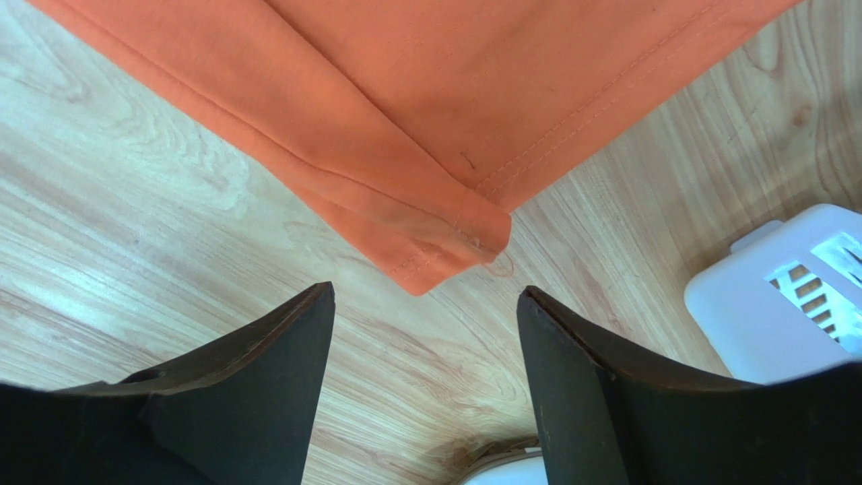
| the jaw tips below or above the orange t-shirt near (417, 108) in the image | below |
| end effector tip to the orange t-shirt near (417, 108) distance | 6.6 cm |
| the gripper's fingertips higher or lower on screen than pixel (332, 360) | higher |
